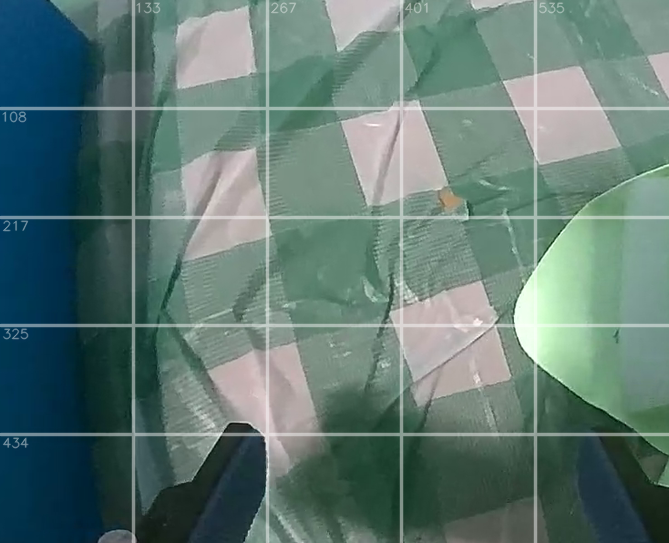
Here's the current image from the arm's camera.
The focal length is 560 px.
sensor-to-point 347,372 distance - 154 mm
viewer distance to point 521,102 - 175 mm
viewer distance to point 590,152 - 166 mm
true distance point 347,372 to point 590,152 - 105 mm
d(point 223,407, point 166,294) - 39 mm
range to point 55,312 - 164 mm
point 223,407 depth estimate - 152 mm
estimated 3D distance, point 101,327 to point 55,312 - 16 mm
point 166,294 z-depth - 166 mm
